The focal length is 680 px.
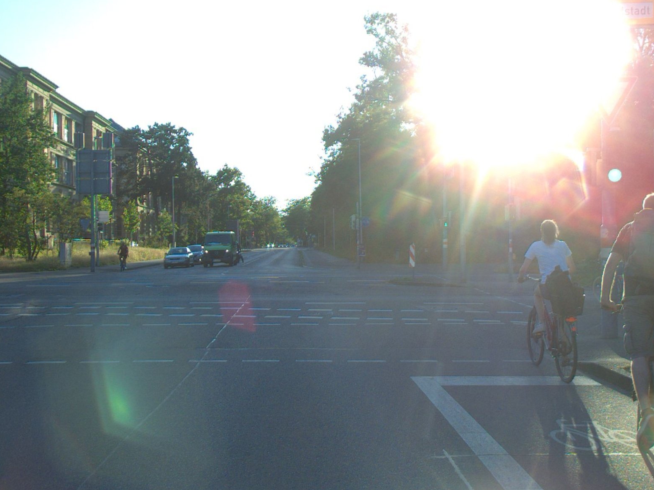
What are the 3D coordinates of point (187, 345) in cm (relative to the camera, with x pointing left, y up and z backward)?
(211, -144, -1027)

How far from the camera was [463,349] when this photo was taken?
10048mm

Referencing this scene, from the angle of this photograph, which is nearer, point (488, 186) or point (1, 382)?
point (1, 382)

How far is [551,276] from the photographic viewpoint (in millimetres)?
7854

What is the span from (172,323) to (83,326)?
161 centimetres

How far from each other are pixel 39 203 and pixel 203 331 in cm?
3279

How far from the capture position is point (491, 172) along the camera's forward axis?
4501 cm

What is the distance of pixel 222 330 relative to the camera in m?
11.9

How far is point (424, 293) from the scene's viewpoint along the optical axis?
65.8 ft

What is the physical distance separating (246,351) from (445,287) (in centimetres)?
1352

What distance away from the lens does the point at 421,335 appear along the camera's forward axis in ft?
37.3

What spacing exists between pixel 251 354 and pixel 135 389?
8.15 feet

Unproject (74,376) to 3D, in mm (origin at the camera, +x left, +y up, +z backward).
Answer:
(2950, -1469, -7930)

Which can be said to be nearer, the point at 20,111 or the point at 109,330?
the point at 109,330

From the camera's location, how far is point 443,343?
10.5 meters

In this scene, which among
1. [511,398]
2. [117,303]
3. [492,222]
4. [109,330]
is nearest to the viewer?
[511,398]

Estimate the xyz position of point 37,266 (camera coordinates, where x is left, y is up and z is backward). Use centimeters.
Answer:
(1716, -121, -4018)

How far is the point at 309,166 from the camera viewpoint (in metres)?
53.7

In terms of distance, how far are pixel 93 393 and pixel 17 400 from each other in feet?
2.34

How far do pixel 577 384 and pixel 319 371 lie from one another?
116 inches

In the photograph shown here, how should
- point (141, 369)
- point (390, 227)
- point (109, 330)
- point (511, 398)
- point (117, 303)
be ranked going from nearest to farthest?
point (511, 398), point (141, 369), point (109, 330), point (117, 303), point (390, 227)

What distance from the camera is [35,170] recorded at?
4627cm

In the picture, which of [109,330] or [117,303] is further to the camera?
[117,303]
